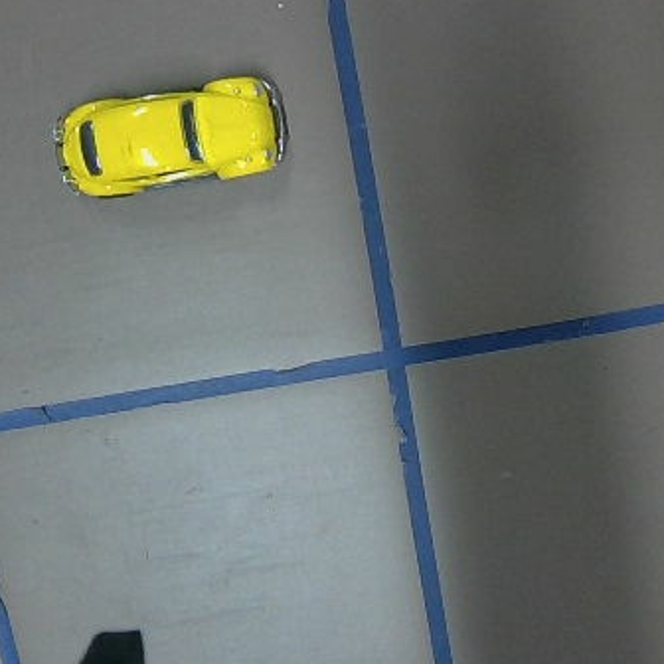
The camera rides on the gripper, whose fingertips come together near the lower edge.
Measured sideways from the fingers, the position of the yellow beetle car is 12 cm to the left.
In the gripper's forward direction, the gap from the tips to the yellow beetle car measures 30 cm.
